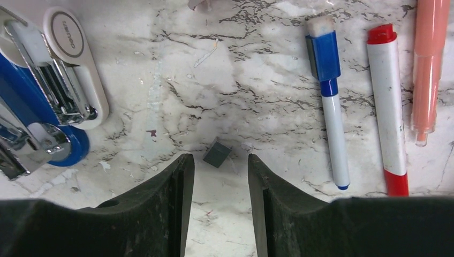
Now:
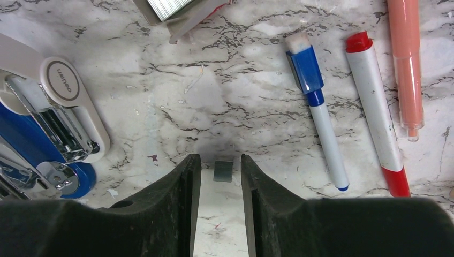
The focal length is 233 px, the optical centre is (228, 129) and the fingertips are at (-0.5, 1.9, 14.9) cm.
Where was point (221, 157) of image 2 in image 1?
[223, 141]
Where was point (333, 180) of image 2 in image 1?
[334, 178]
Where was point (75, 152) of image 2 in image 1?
[71, 115]
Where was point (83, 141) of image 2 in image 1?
[80, 104]
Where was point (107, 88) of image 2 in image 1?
[113, 52]
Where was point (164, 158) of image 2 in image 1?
[163, 134]
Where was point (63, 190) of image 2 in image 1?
[53, 155]
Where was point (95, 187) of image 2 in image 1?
[86, 157]
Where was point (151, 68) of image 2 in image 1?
[162, 35]
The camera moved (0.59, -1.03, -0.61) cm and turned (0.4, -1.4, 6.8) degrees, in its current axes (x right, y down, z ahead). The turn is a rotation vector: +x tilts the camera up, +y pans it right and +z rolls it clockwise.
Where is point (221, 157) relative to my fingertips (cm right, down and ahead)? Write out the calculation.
Same point in image 1: (223, 141)
Lens distortion: small
Without the rotation = (223, 141) rotated by (-0.4, 1.4, -6.8) degrees = (230, 143)
Parallax in y = 143 - 157 = -14 px
Pixels from centre = 143 - 129 = 14 px
Depth = (focal length * move down - pixels from centre * move ahead) / parallax = (233 * (-1.03) - 14 * (-0.61)) / (-14) = (-239.99 - (-8.54)) / (-14) = -231.45 / (-14) = 16.5 cm
Right of the camera = (x - centre x) * depth / focal length = (221 - 228) * 16.5 / 233 = -0.5 cm
Down from the camera = (y - centre y) * depth / focal length = (157 - 129) * 16.5 / 233 = 2.0 cm
Offset = (right, down, depth) - fingertips = (-0.5, 2.0, 16.5) - (-0.5, 1.9, 14.9) = (0.0, 0.1, 1.6) cm
Would the fingertips close on that exact spot? maybe
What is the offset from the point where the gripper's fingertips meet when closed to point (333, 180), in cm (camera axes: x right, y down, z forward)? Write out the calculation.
Same point in image 1: (334, 178)
Lens distortion: small
Without the rotation = (334, 178) rotated by (-0.4, 1.4, -6.8) degrees = (346, 167)
Parallax in x = 346 - 333 = 13 px
Pixels from centre = 346 - 228 = 118 px
Depth = (focal length * move right - pixels from centre * move ahead) / parallax = (233 * 0.59 - 118 * (-0.61)) / 13 = (137.47 - (-71.98)) / 13 = 209.45 / 13 = 16.1 cm
Right of the camera = (x - centre x) * depth / focal length = (333 - 228) * 16.1 / 233 = 7.3 cm
Down from the camera = (y - centre y) * depth / focal length = (180 - 129) * 16.1 / 233 = 3.5 cm
Offset = (right, down, depth) - fingertips = (7.3, 3.5, 16.1) - (-0.5, 1.9, 14.9) = (7.8, 1.6, 1.2) cm
Would the fingertips close on that exact spot? no
